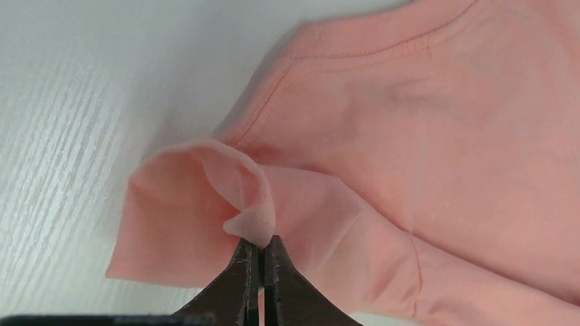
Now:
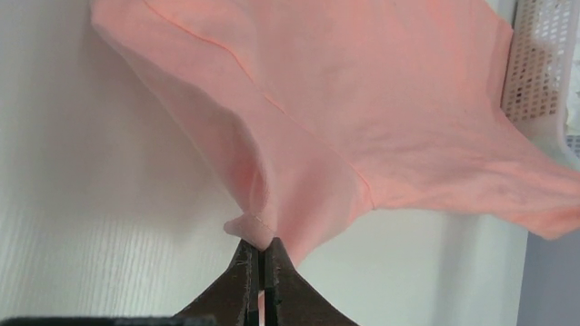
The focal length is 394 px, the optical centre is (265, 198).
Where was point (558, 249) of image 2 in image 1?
out of view
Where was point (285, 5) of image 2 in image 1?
[481, 62]
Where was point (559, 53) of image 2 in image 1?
out of view
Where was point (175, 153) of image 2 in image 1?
hidden
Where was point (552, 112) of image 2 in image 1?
out of view
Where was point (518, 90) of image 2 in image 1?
out of view
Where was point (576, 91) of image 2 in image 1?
out of view
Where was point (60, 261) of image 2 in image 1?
out of view
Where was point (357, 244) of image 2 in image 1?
out of view
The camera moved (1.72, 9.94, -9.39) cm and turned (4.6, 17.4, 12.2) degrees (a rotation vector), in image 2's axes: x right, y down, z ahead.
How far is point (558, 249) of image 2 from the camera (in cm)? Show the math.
In image 1: out of view, so can't triangulate
Depth by eye ≈ 75.3 cm
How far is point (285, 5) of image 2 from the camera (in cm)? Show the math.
In image 1: (481, 62)
Lens distortion: small
With the camera's turn undone = (481, 62) rotated by (-4.6, -17.4, -12.2) degrees = (316, 82)
Parallax in y = 82 − 5 = 77 px
Pixels from centre = 82 − 198 = -116 px
Depth = (focal length × move down − pixels from centre × move ahead) ÷ parallax = (394 × 9.94 − (-116) × (-9.39)) ÷ 77 = (3916.36 − 1089.24) ÷ 77 = 2827.12 ÷ 77 = 36.7 cm
